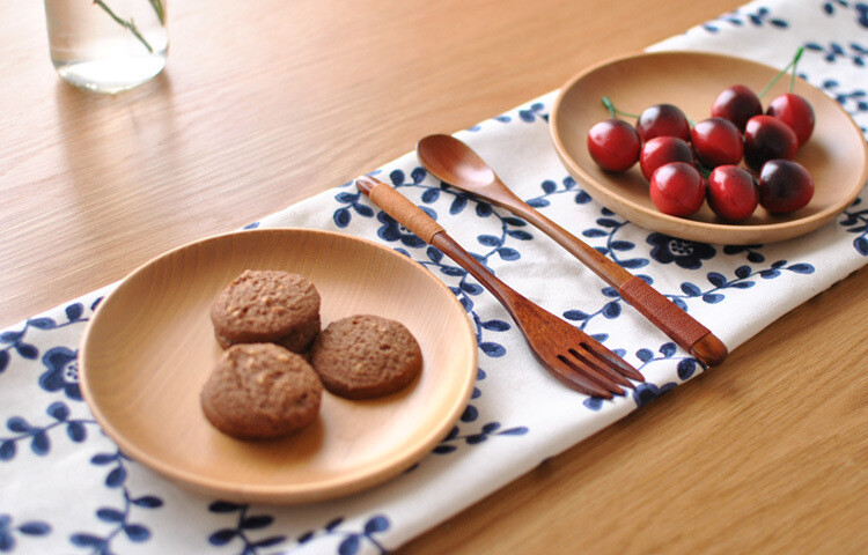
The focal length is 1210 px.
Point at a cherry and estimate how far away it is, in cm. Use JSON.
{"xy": [733, 192], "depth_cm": 64.2}
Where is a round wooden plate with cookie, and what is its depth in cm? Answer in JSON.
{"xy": [318, 448], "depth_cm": 52.2}
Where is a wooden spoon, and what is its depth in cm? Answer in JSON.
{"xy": [622, 280], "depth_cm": 61.7}
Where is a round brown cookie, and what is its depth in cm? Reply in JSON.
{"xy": [260, 392], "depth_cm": 51.1}
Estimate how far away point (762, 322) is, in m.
0.608
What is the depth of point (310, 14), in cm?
86.2
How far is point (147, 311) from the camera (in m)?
0.567
